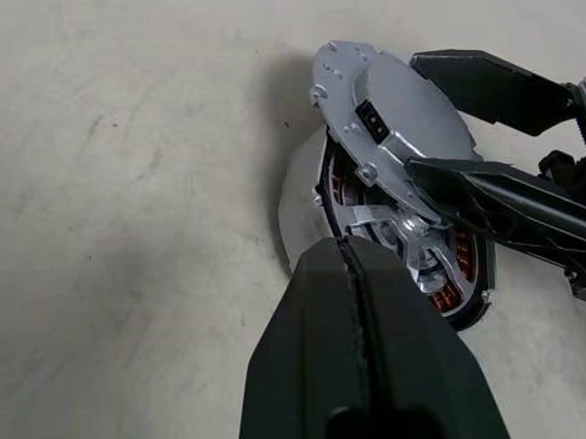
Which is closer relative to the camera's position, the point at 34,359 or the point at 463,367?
the point at 463,367

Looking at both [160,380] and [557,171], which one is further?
[557,171]

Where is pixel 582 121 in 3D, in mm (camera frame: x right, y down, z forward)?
(118, -40, 200)

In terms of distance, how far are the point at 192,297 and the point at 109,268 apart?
27mm

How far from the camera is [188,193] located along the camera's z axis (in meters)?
0.173

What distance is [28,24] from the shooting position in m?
0.164

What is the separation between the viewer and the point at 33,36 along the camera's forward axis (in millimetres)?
164

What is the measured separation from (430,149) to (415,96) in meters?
0.029

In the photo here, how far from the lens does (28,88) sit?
155mm

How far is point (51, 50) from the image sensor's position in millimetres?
166

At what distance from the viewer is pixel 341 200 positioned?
16.9cm

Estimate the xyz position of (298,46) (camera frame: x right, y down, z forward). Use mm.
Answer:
(3, -85, 239)

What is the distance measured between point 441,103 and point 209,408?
0.148 m

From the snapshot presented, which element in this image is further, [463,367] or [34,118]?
[34,118]

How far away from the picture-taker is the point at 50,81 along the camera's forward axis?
0.161 metres

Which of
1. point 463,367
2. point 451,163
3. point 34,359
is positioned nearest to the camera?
point 463,367

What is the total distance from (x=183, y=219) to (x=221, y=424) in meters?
0.067

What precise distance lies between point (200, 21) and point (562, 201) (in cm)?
15.9

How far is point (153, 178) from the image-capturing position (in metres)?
0.168

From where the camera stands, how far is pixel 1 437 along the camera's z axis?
11.7 centimetres

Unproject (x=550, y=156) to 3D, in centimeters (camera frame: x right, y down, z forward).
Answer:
(10.9, -2.7, 20.9)

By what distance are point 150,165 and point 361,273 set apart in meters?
0.113

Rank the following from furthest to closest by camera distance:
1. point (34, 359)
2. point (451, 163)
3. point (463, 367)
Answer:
point (451, 163)
point (34, 359)
point (463, 367)
